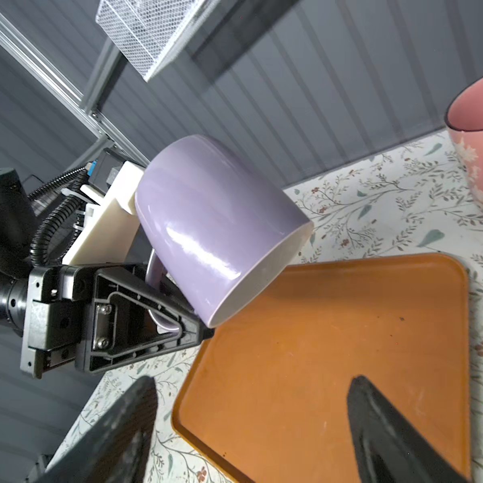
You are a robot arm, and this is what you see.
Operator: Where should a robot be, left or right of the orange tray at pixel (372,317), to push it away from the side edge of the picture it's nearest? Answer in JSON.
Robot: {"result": "right"}
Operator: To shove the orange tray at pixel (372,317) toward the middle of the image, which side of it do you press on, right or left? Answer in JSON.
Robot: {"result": "right"}
